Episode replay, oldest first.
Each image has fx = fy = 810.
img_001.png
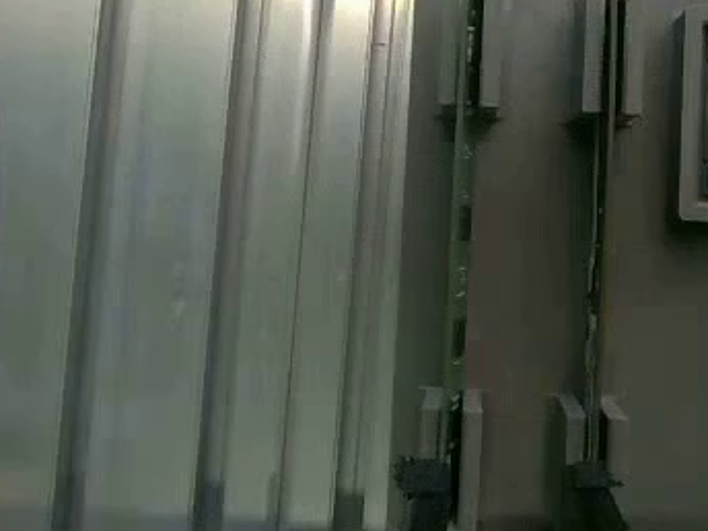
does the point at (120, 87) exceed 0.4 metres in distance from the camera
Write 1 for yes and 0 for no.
0
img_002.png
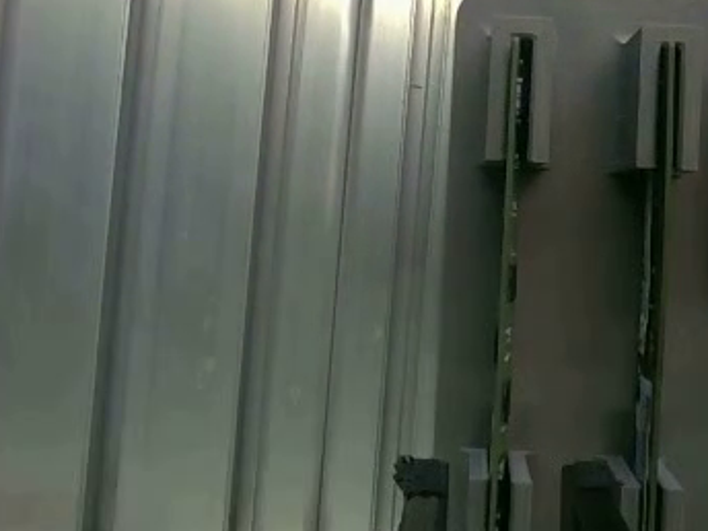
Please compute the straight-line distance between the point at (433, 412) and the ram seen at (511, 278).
~0.045 metres
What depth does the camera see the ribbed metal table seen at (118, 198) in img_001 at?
~0.240 metres
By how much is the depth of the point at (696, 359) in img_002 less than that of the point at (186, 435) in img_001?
0.033 metres
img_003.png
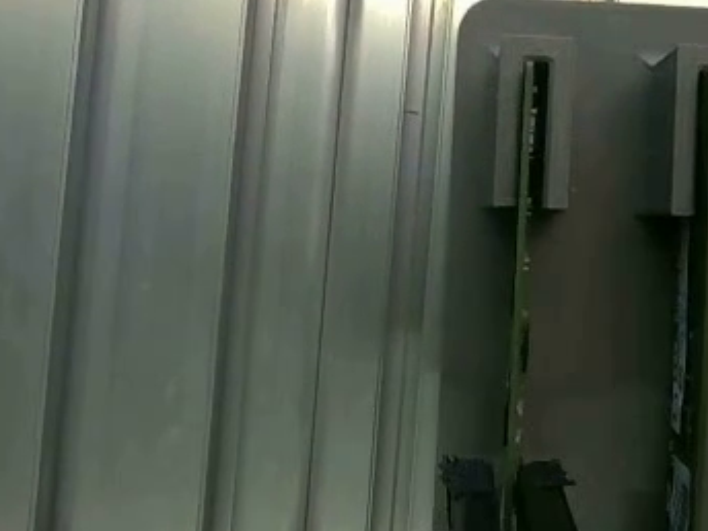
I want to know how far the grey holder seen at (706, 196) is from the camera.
~0.153 metres
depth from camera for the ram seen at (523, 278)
~0.167 metres
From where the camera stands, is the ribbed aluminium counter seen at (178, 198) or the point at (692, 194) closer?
The point at (692, 194)
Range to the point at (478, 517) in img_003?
~0.124 metres
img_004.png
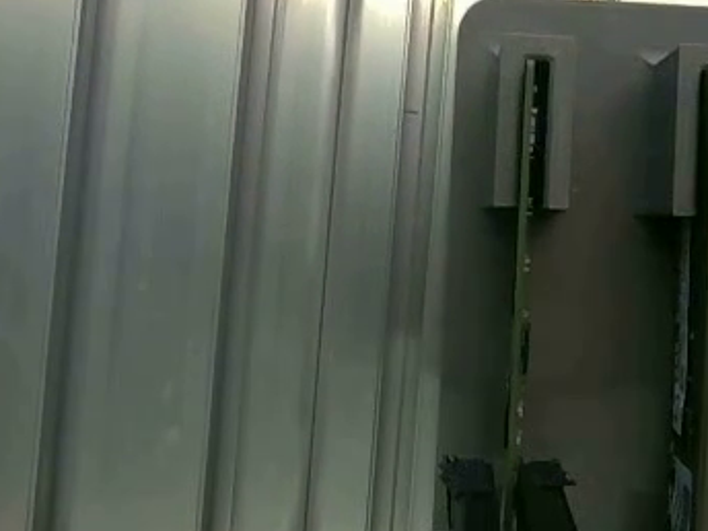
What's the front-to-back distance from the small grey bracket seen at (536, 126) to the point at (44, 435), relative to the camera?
~0.043 metres
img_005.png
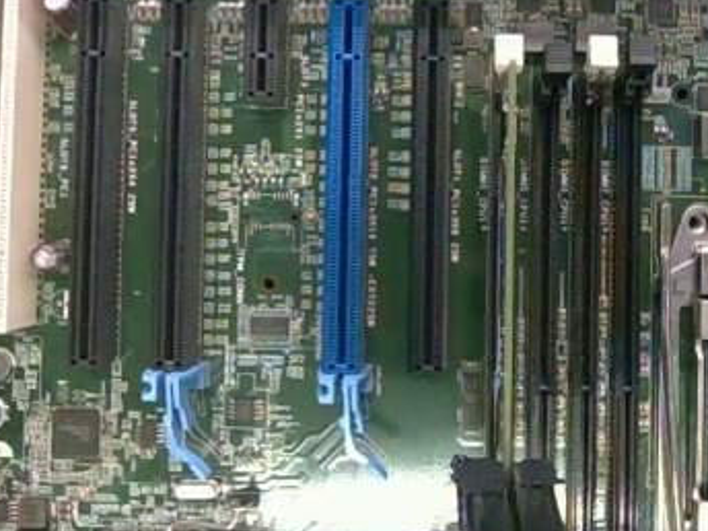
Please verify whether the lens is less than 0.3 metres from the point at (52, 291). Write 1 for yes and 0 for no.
1
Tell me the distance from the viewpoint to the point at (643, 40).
~0.175 metres
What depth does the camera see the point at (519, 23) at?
~0.195 metres
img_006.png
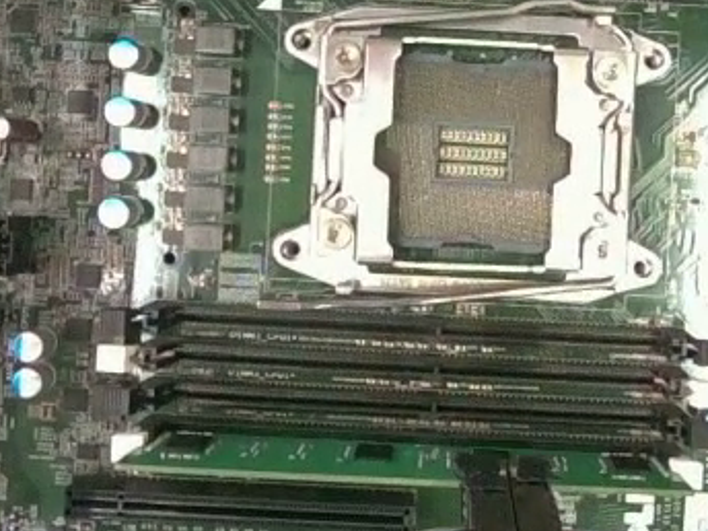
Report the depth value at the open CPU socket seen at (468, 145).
~0.211 metres
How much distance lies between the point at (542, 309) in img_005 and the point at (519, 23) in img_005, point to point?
~0.072 metres
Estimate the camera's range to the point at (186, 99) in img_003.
~0.196 metres
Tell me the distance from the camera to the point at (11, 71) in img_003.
~0.201 metres
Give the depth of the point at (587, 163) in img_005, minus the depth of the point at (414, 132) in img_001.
-0.031 metres
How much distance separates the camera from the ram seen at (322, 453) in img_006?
~0.207 metres
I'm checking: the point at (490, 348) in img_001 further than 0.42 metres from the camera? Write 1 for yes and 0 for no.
0
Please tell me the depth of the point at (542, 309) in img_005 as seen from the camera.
~0.197 metres
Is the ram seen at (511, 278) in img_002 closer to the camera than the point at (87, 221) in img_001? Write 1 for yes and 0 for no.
1
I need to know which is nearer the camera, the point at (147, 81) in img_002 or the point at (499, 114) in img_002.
The point at (499, 114) in img_002
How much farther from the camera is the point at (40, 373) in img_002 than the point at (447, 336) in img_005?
0.033 metres
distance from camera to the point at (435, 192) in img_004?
~0.190 metres
